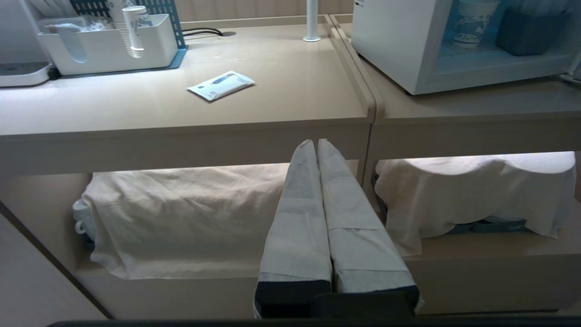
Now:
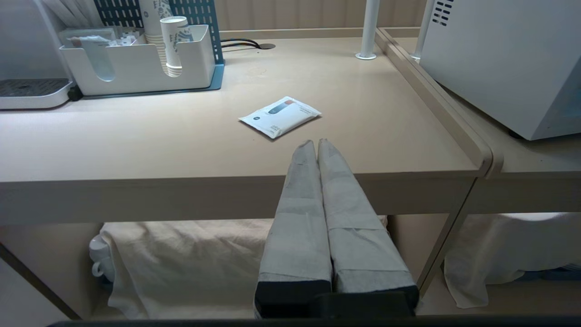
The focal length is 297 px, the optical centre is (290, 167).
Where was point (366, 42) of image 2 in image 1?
[310, 27]
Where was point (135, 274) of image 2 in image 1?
[113, 232]
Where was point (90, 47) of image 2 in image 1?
[64, 33]
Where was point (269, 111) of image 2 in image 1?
[213, 82]
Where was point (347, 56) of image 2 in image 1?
[295, 39]
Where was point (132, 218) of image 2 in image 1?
[98, 167]
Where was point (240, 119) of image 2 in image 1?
[188, 88]
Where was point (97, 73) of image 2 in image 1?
[72, 56]
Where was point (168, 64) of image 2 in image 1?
[132, 47]
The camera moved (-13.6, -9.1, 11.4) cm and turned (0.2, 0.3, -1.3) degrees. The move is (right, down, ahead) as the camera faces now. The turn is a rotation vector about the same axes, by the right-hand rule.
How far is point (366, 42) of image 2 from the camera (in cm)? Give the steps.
Same point in image 1: (310, 27)
Lens distortion: small
With the camera's turn undone = (310, 27) rotated by (-0.2, -0.3, 1.3) degrees = (312, 29)
Disparity in x = 312 − 366 = -54 px
Pixels from centre = 312 − 290 = 22 px
Depth = (focal length × move right − pixels from centre × move ahead) ÷ disparity = (297 × (-13.6) − 22 × 11.4) ÷ (-54) = (-4039.2 − 250.8) ÷ (-54) = -4290 ÷ (-54) = 79.4 cm
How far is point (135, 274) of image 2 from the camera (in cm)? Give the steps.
Same point in image 1: (113, 232)
Lens distortion: small
With the camera's turn undone = (113, 232) rotated by (-0.2, -0.3, 1.3) degrees = (109, 229)
Disparity in y = 229 − 274 = -45 px
Pixels from centre = 229 − 167 = 62 px
Depth = (focal length × move down − pixels from centre × move ahead) ÷ disparity = (297 × (-9.1) − 62 × 11.4) ÷ (-45) = (-2702.7 − 706.8) ÷ (-45) = -3409.5 ÷ (-45) = 75.8 cm
